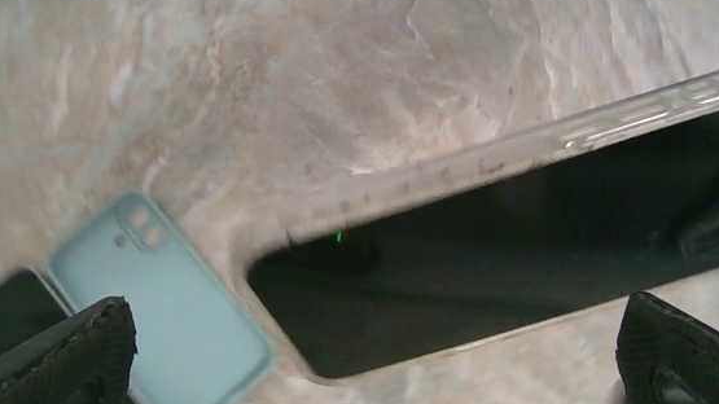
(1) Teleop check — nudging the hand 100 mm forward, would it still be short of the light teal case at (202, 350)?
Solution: Yes.
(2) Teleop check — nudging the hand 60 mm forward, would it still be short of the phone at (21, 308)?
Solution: Yes.
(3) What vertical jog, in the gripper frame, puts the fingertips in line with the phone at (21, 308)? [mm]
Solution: Move 151 mm down.
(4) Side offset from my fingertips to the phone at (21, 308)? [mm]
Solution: From here, 211 mm to the left.
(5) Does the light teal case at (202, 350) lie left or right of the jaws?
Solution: My answer: left.
